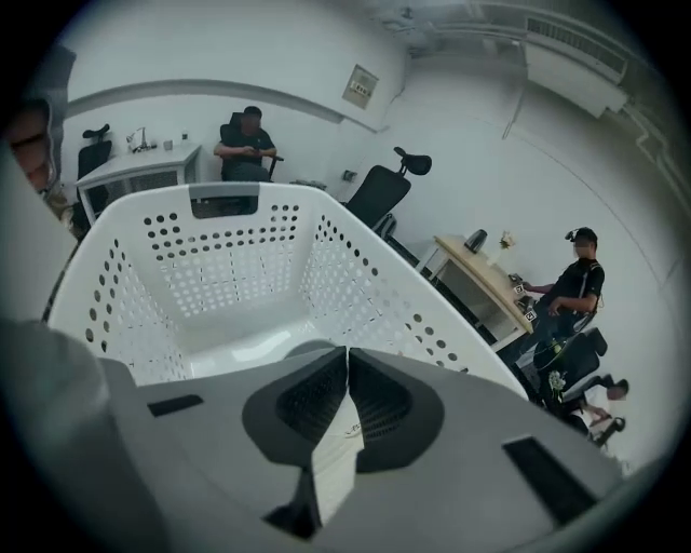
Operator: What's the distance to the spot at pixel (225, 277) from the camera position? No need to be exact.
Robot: It's about 8 inches away.
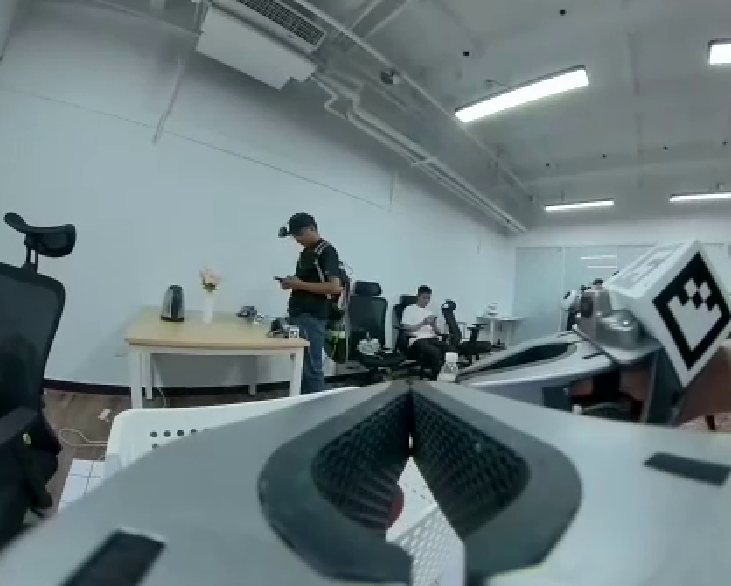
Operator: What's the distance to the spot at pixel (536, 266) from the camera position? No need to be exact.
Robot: It's about 191 inches away.
